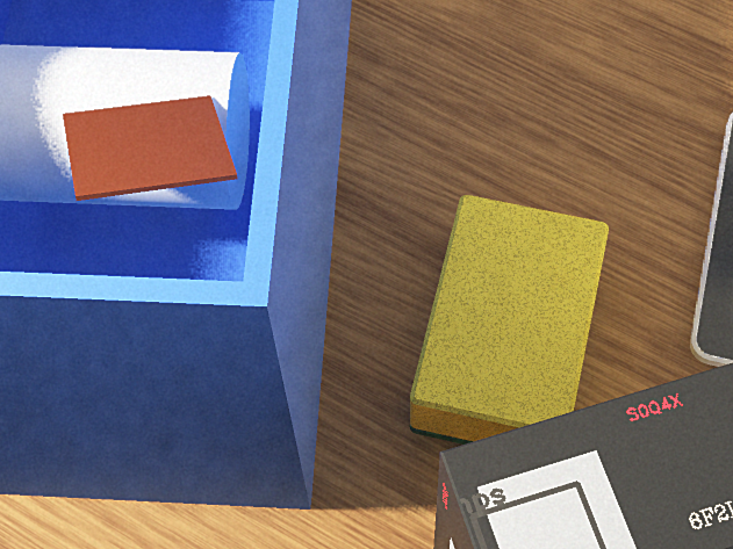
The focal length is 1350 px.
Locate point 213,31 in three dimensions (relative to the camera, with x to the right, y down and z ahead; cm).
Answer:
(-8.5, -13.5, 75.0)

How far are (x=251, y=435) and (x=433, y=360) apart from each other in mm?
110

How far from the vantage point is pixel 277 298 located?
1.505 feet

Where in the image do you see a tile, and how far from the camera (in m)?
[146, 147], 0.565 m

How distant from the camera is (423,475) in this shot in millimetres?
634

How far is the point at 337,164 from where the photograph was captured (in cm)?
70.5

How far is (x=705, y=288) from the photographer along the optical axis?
0.665 m

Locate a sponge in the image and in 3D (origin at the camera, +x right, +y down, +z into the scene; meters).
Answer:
(507, 320), at (0.065, 0.021, 0.624)

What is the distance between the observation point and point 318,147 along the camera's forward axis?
1.946 ft

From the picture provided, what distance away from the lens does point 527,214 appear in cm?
65.0

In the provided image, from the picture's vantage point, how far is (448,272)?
2.088 feet

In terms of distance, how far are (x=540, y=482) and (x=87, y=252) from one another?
348 mm

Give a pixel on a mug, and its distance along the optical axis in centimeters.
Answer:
(98, 81), 60.7 centimeters

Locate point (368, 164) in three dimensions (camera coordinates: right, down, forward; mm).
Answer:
(1, -58, 712)

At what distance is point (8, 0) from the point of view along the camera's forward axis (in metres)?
0.758
